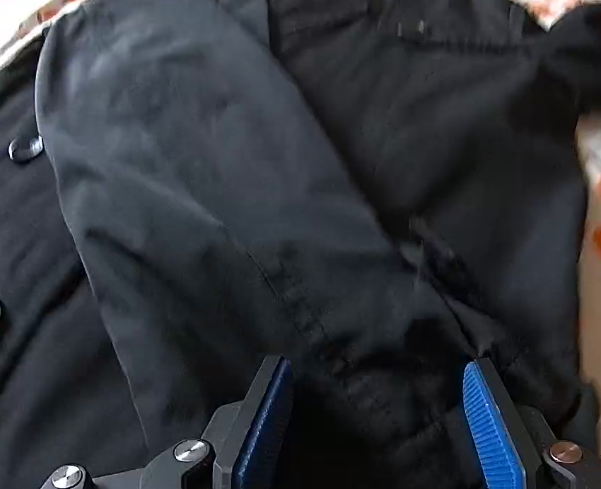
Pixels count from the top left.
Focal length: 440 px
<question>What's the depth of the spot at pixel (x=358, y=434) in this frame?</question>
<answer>12.6 centimeters.</answer>
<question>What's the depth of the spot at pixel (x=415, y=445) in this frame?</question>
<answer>12.2 centimeters.</answer>
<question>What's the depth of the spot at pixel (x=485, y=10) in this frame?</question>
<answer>32.3 centimeters.</answer>
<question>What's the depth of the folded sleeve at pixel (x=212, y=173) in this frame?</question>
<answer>19.4 centimeters.</answer>
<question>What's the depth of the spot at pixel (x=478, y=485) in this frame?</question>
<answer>11.2 centimeters.</answer>
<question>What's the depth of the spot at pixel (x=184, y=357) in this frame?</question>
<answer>13.8 centimeters.</answer>
